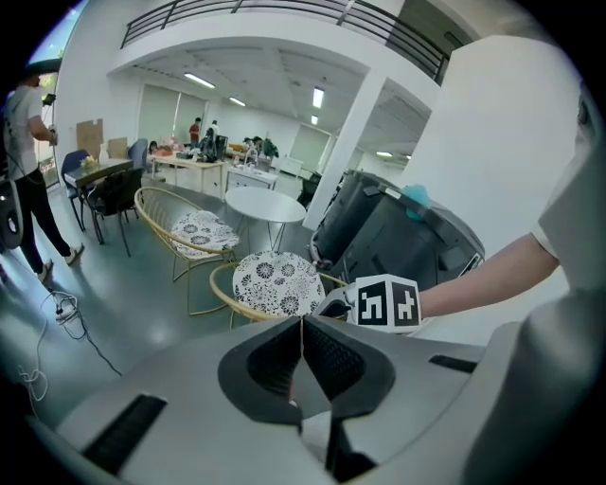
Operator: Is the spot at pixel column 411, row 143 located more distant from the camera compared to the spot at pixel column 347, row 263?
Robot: yes
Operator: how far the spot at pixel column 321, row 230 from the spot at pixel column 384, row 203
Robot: 99.4 cm
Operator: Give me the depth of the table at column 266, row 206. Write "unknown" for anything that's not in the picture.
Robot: 77.2 cm
